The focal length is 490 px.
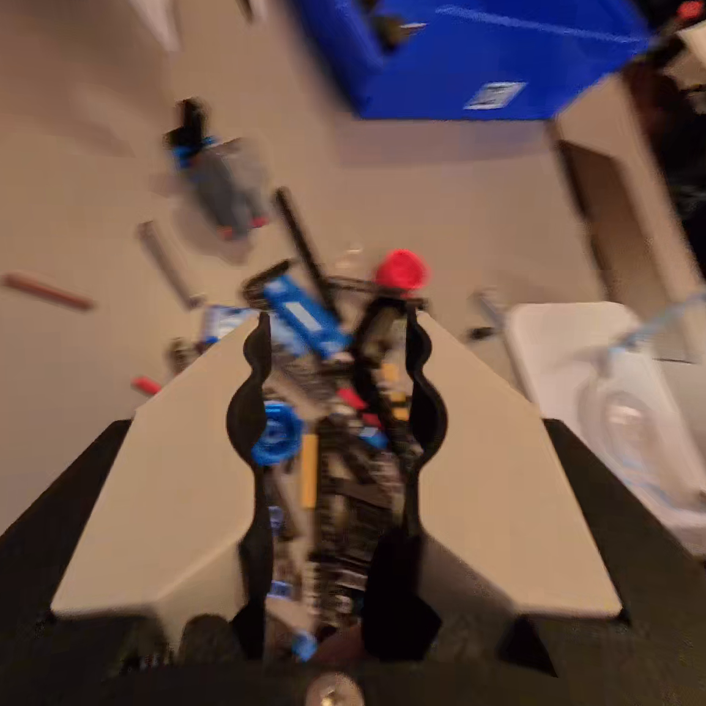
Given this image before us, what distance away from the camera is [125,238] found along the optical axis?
27.0 cm

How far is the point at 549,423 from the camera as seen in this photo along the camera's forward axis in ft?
0.30

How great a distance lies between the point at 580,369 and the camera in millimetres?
402

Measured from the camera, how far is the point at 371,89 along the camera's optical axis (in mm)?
361

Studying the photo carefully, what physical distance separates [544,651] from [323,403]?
23.2 cm

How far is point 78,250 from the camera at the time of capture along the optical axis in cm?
25.6

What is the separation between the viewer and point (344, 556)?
25.2 cm

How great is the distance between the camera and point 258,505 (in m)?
0.07

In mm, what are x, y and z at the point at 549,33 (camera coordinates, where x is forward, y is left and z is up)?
(381, -146, 240)

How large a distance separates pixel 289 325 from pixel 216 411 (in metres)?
0.20

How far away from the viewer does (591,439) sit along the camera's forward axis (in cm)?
37.2

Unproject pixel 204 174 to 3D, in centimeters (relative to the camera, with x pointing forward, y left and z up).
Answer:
(27.9, 8.6, 10.1)

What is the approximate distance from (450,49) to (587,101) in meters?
0.33

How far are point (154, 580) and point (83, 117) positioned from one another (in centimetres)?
30.8

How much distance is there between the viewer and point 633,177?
0.58 meters

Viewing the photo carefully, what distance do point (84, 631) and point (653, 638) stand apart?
6.8 cm

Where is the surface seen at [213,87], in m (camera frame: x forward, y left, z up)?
(0.340, 0.097, 0.181)
